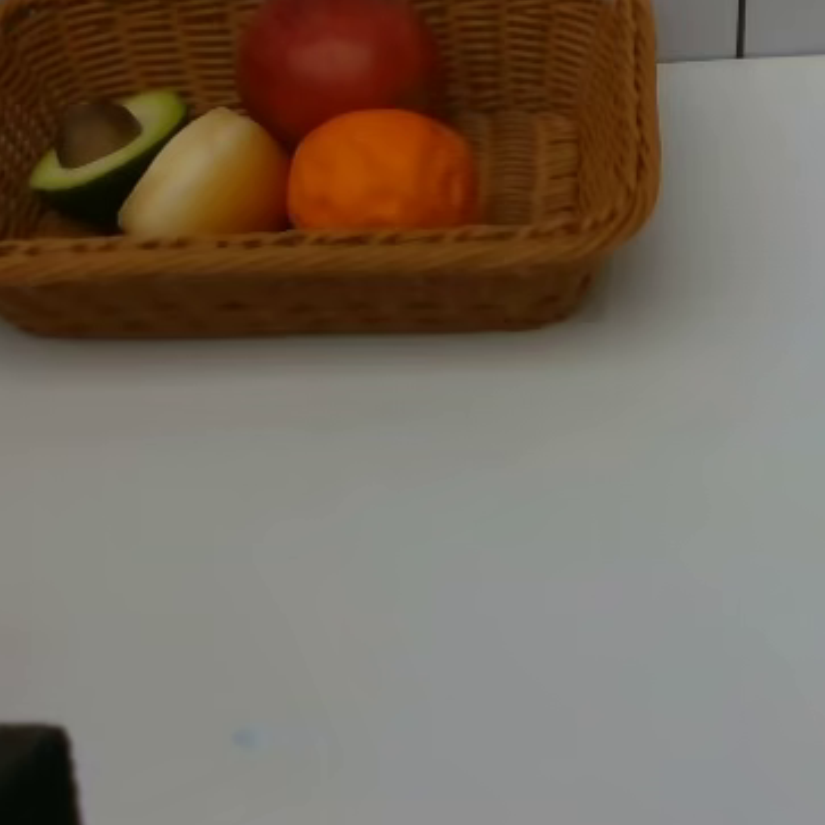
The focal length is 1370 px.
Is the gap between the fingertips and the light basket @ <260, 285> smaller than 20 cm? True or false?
false

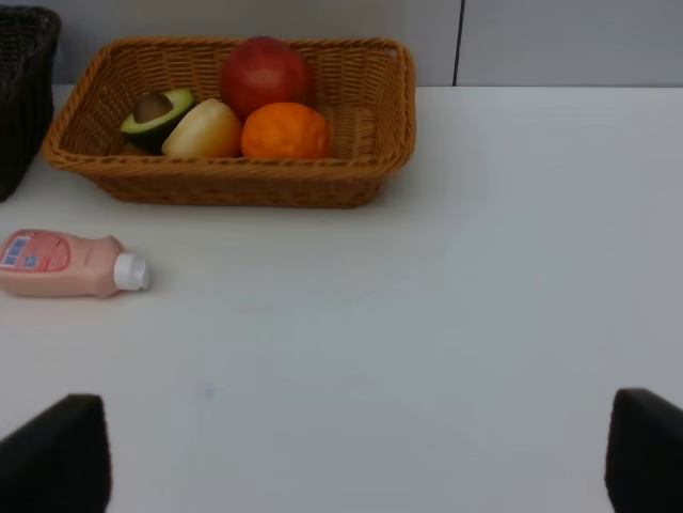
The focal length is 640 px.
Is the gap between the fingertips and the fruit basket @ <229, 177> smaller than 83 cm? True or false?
true

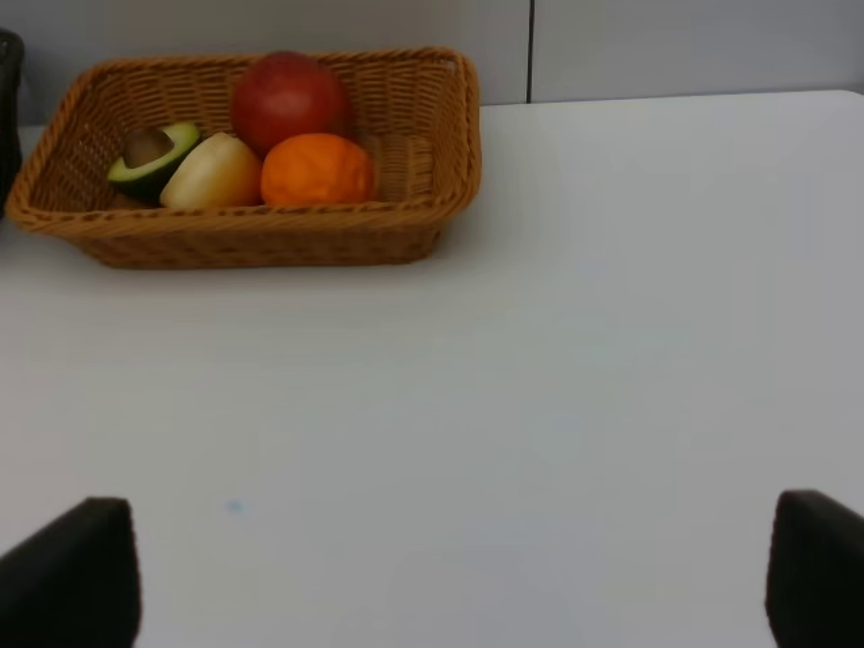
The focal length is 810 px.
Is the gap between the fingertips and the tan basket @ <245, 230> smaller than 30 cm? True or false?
false

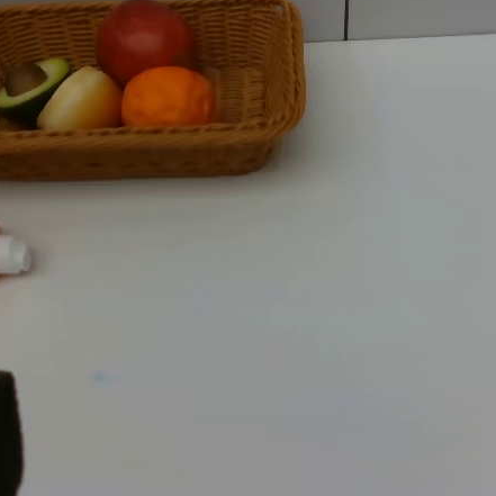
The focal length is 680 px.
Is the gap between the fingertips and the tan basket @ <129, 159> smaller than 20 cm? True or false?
false

